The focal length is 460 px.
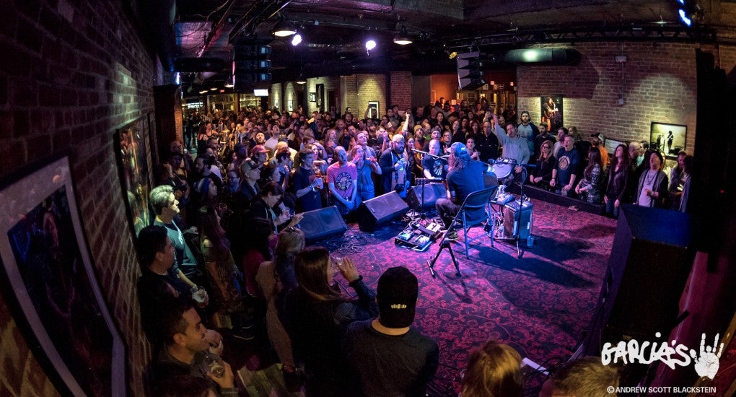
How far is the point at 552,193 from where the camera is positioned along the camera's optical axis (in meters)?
9.85

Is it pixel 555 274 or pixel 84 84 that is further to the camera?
pixel 555 274

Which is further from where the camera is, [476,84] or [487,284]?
[476,84]

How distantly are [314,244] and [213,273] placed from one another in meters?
3.17

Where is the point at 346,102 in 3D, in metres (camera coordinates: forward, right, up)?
(21.30, -1.00, 4.47)

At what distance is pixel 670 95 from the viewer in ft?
33.3

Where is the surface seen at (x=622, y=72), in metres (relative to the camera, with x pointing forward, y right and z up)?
(10.98, 6.13, 3.04)

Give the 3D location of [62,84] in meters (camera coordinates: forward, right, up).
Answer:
(1.63, -1.10, 0.41)

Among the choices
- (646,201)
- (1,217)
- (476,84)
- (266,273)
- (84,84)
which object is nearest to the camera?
(1,217)

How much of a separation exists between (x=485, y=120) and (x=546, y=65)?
7.31 feet

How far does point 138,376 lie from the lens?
2.13 meters

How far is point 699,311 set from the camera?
2.66 m

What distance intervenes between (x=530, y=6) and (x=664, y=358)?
28.9 ft

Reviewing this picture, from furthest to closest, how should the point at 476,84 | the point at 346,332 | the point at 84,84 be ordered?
the point at 476,84
the point at 346,332
the point at 84,84

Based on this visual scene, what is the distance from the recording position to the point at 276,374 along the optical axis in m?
4.10

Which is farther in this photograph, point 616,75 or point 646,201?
point 616,75

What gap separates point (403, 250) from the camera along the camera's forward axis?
24.0ft

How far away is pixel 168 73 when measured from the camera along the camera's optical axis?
472 inches

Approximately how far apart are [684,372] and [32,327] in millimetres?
3067

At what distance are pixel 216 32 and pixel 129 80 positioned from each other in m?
4.20

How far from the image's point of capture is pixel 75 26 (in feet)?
6.33

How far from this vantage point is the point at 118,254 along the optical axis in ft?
7.61

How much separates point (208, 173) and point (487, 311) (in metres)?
4.32
